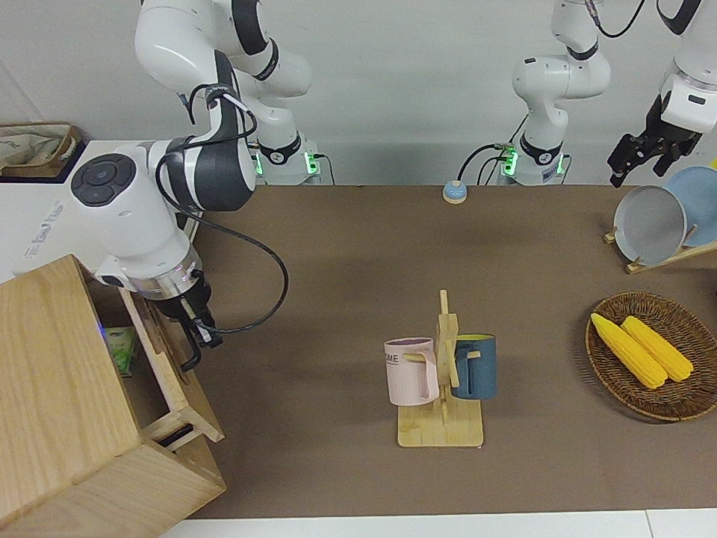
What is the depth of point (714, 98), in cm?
60.4
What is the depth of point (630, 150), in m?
0.702
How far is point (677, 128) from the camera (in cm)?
66.8
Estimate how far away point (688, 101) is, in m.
0.604
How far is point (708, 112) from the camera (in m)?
0.598
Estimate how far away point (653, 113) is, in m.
0.684
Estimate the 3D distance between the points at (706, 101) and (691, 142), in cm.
16.1
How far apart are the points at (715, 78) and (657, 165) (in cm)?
22.4
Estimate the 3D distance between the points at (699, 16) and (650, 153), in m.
0.199
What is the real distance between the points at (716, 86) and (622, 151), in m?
0.149
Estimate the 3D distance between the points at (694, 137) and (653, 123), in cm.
10.8
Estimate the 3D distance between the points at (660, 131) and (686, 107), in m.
0.082
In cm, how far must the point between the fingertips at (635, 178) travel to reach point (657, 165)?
4.5
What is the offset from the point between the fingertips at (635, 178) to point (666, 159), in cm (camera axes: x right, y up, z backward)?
4.4, 2.8, 2.1
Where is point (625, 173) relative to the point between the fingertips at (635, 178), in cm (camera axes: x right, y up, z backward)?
-3.8, -0.2, 4.7
